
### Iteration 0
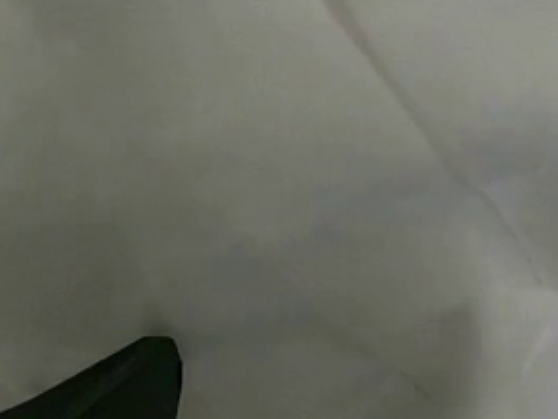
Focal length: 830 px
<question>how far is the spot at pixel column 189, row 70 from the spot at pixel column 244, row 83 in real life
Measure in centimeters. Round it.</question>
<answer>1</answer>
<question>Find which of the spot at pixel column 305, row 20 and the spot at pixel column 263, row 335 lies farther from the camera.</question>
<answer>spot at pixel column 263, row 335</answer>
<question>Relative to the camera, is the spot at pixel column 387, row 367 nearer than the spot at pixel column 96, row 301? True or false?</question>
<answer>False</answer>

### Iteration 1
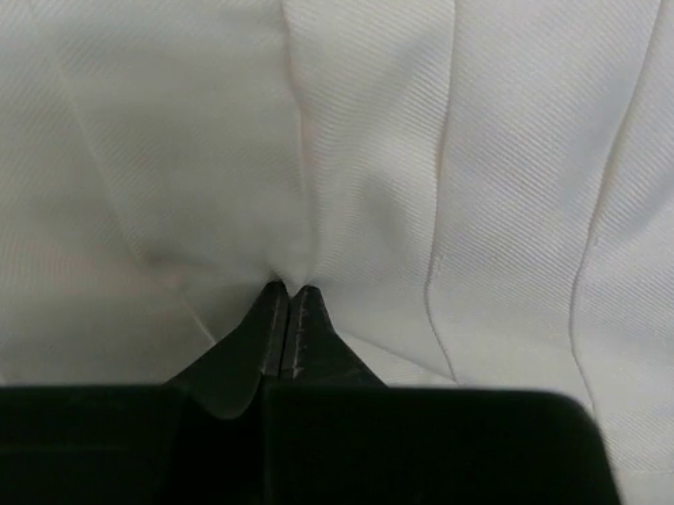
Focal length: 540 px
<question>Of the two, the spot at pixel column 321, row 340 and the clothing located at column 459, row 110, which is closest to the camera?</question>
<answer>spot at pixel column 321, row 340</answer>
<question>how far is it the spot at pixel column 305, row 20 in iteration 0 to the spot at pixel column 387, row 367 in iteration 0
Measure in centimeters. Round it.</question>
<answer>9</answer>

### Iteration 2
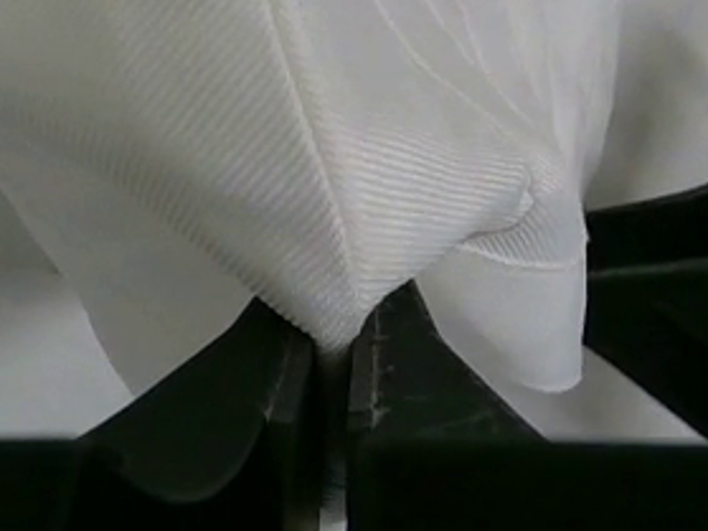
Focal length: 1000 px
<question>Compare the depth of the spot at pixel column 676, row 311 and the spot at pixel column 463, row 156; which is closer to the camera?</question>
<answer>spot at pixel column 463, row 156</answer>
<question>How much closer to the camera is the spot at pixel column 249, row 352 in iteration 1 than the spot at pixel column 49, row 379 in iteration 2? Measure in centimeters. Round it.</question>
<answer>18</answer>
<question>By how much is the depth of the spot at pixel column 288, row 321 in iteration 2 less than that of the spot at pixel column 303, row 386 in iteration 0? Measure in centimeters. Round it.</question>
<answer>8</answer>

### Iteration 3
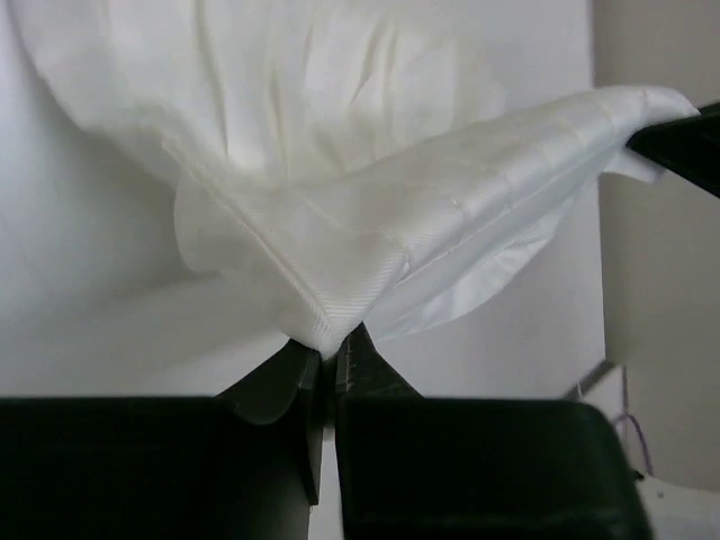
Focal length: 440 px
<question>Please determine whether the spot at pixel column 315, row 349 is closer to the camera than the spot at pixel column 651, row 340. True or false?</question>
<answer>True</answer>
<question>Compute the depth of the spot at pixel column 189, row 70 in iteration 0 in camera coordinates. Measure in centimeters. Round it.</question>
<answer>16</answer>
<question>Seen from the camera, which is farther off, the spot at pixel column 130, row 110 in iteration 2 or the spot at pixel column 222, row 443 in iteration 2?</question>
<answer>spot at pixel column 130, row 110 in iteration 2</answer>
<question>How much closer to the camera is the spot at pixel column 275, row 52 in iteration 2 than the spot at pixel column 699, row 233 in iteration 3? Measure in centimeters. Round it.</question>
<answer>53</answer>
